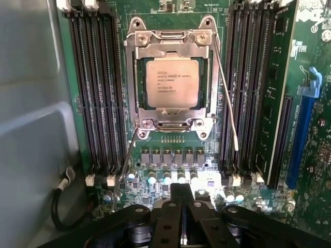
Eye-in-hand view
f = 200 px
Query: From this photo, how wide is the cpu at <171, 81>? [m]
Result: ~0.043m
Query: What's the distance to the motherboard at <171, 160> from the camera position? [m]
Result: ~0.191m
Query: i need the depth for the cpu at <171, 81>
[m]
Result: ~0.166m
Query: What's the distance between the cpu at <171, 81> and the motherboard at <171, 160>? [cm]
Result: ~7.3cm
